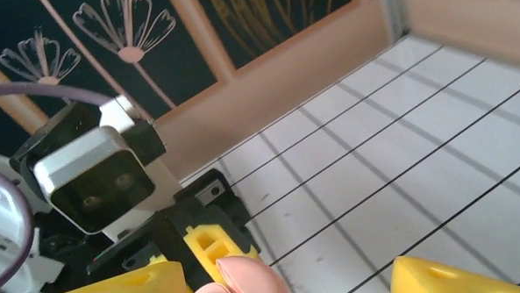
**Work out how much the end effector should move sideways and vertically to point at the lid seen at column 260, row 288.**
Left 0.9 cm; down 3.6 cm.

